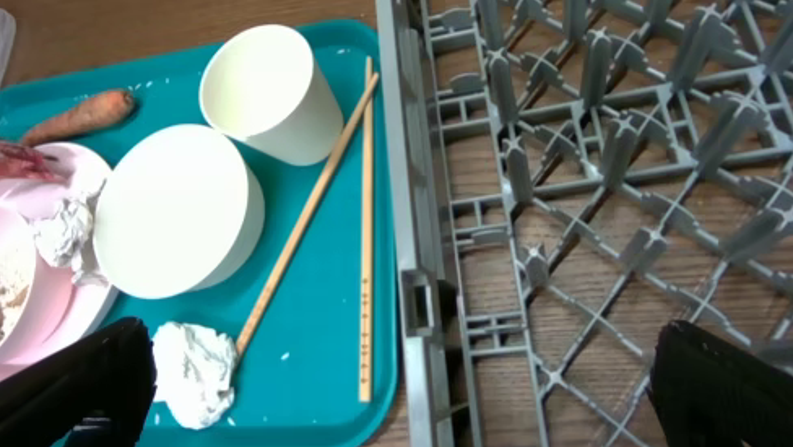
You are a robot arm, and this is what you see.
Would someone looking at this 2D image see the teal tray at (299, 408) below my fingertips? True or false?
True
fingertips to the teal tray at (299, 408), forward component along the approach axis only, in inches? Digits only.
6.3
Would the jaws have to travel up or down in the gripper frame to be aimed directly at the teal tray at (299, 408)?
down
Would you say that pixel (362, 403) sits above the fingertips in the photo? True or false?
False
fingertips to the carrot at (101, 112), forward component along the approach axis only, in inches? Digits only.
13.2
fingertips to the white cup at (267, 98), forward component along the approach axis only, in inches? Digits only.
10.9
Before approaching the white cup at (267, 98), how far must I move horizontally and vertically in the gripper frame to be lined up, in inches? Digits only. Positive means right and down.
-3.7, 1.8
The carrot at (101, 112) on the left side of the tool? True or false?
True
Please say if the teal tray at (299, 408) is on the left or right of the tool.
left
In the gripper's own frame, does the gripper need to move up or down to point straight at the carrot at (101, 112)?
down
